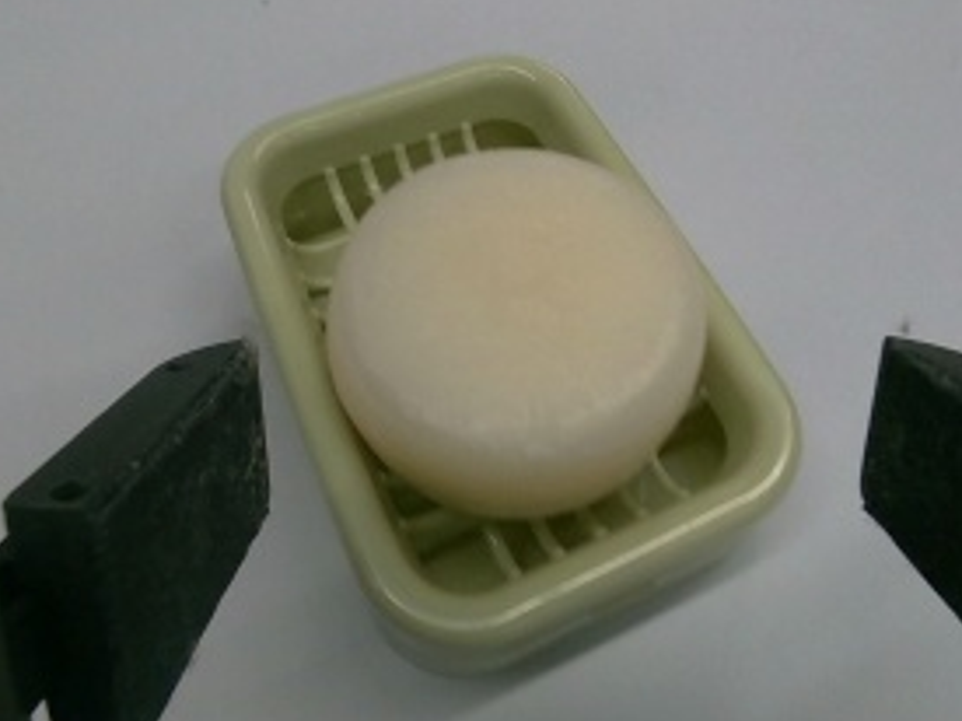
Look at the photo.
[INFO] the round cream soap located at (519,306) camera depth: 12 cm.
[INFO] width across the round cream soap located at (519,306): 6 cm.
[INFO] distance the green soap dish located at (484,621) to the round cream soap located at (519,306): 5 cm.
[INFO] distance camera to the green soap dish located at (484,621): 12 cm.
